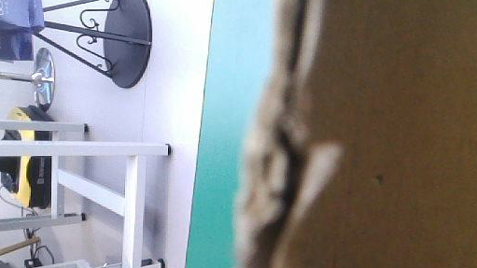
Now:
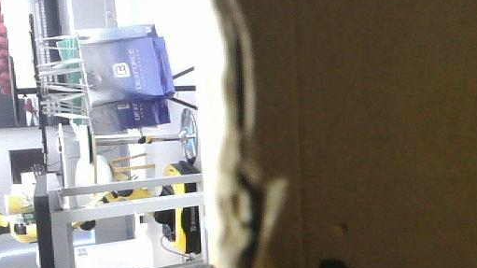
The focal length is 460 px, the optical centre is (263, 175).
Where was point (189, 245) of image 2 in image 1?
[33, 198]
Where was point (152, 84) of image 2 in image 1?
[17, 13]
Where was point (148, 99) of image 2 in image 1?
[9, 29]
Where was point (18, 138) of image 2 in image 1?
out of view
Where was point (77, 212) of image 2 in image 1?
out of view
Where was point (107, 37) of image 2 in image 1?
out of view
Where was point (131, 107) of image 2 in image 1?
out of view
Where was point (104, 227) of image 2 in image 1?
out of view
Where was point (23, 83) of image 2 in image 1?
out of view
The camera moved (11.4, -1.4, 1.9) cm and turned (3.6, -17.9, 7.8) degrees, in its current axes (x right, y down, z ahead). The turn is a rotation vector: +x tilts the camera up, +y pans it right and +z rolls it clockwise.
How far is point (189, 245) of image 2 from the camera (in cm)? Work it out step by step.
Same point in image 1: (33, 198)
Lens distortion: small
Corrected for the turn = (33, 198) rotated by (-3.6, 17.9, -7.8) degrees = (198, 243)
Shift in x = 198 − 189 = 9 px, too small to triangulate
Depth by eye ≈ 475.5 cm
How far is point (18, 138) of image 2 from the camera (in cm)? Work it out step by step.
Same point in image 1: out of view, so can't triangulate
Depth by eye ≈ 448.6 cm
